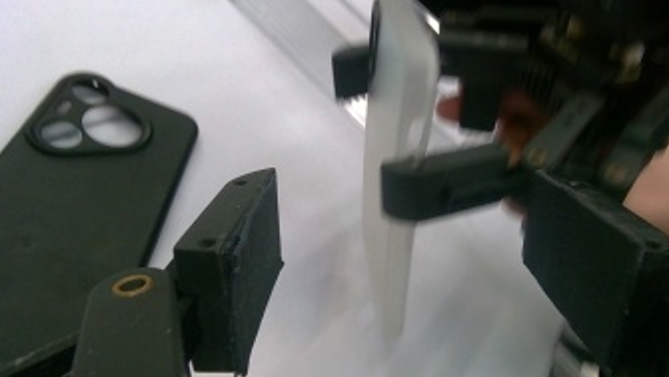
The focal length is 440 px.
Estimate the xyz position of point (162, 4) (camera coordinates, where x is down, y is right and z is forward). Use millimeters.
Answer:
(-141, -131, 342)

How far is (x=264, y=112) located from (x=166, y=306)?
268 mm

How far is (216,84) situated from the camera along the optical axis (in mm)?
317

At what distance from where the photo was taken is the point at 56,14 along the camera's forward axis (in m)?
0.287

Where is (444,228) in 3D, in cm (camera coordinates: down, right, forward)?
(3.2, 8.7, 33.8)

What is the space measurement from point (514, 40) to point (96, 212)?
0.208 m

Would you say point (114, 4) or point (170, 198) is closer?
point (170, 198)

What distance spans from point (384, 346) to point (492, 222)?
0.176 meters

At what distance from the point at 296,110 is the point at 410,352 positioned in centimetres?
19.5

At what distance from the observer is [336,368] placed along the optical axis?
22.9 cm

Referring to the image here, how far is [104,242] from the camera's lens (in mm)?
205

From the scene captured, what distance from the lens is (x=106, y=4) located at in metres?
0.314

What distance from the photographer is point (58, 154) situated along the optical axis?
21.8 centimetres

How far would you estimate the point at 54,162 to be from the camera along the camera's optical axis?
21.7 centimetres

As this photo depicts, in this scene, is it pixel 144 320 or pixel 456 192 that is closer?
pixel 144 320

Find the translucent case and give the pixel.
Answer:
(398, 150)

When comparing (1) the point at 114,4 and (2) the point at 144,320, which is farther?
(1) the point at 114,4

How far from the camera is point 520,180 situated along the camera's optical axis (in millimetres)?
139
